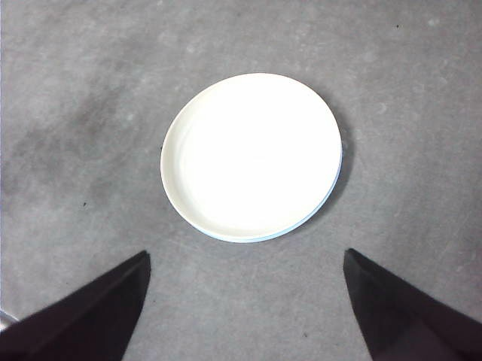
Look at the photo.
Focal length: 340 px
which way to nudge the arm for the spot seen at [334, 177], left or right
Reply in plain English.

Hmm, right.

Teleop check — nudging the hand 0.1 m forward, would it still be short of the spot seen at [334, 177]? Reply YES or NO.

YES

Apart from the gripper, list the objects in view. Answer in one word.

Plate

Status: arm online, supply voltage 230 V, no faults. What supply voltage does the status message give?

The status message gives a supply voltage of 230 V.

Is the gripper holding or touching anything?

No, the gripper's fingers are open and aren't holding or touching anything.

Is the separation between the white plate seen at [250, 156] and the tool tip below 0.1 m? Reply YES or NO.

NO

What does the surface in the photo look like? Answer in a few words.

Dark grey, mottled surface

